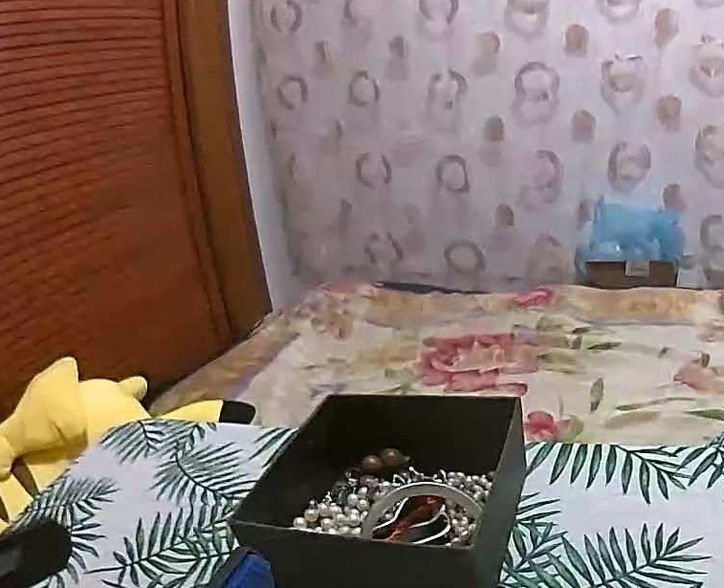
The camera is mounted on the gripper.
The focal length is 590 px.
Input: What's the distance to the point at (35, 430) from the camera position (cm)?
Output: Somewhere near 70.4 cm.
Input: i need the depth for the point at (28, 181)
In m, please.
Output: Maybe 0.998 m.
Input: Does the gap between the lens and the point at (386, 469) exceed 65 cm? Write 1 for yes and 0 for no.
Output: 0
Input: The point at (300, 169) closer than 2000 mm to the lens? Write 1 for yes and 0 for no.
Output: 0
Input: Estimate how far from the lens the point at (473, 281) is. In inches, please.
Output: I'd estimate 89.2 in.
